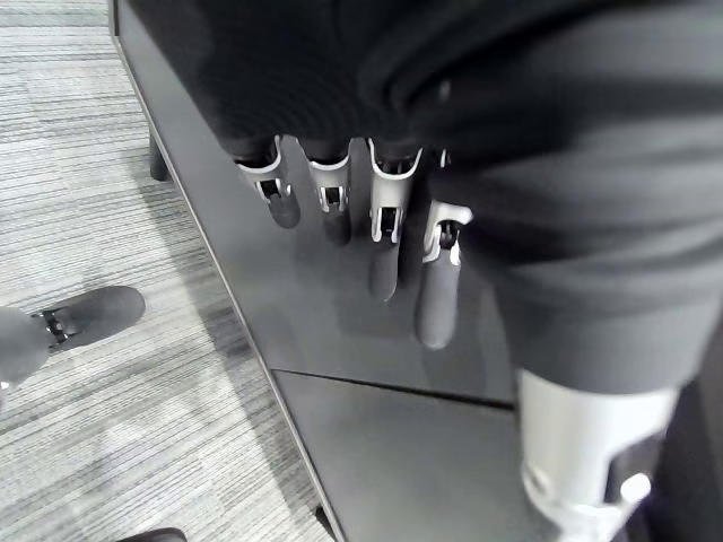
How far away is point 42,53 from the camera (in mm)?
511

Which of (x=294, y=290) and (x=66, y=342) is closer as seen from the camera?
(x=294, y=290)

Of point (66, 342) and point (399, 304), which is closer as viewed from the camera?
point (399, 304)

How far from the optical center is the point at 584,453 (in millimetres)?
72

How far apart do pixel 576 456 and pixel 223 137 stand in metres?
0.114

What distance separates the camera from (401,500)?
0.266 meters

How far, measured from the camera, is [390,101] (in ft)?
0.220

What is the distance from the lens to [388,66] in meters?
0.059

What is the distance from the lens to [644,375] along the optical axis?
0.059 metres

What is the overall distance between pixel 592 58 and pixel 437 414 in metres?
0.172

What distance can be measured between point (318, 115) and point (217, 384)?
58.0cm

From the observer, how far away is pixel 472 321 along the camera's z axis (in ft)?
0.469

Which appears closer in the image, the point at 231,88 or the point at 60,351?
the point at 231,88

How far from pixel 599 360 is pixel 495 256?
2.4 centimetres

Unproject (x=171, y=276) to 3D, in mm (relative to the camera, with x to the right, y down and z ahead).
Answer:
(-312, -27, 556)

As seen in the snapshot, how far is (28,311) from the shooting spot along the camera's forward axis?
18.16 inches

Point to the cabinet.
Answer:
(373,453)

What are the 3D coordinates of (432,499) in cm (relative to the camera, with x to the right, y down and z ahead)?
(4.0, 13.2, 22.7)
